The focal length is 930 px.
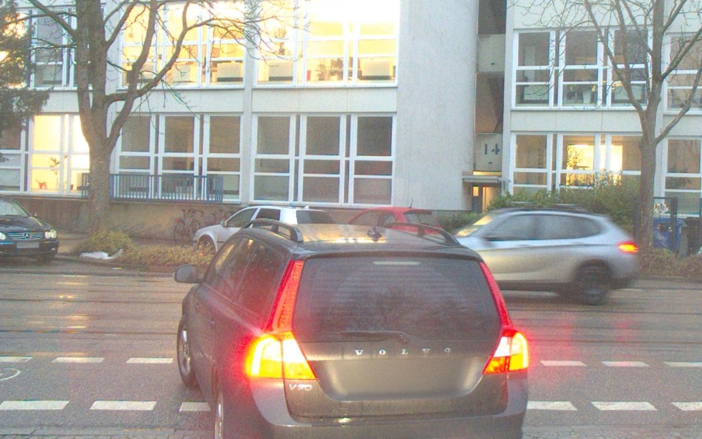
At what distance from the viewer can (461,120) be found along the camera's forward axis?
34.7m

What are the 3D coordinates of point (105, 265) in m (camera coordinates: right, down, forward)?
(-5.32, 0.95, 20.54)

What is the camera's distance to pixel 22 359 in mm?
9392

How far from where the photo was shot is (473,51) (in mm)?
35864

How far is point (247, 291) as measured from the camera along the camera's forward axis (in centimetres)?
489

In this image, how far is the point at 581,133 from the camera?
3392cm

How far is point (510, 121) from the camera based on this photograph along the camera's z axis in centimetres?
3489

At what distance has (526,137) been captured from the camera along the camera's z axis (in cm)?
3717

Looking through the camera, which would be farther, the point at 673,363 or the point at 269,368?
the point at 673,363

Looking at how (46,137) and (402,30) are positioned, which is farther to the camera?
(46,137)

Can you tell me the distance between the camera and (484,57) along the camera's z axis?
36.1 m

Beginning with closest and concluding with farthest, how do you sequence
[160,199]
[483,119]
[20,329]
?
[20,329] < [160,199] < [483,119]

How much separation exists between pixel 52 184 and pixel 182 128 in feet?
17.4

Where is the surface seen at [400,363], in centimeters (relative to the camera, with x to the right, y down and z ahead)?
(27, 74, 503)

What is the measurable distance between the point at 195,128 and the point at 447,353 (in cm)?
3391

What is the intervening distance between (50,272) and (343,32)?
550 inches

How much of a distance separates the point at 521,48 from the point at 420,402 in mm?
32337

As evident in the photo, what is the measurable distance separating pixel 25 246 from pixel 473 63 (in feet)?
67.9

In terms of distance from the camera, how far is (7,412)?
7.51 m

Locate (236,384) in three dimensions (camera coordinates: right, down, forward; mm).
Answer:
(-588, 807, 4835)

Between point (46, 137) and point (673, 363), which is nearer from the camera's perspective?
point (673, 363)

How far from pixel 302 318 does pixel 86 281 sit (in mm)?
13043

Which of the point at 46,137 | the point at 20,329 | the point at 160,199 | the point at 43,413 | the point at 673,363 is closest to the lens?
the point at 43,413
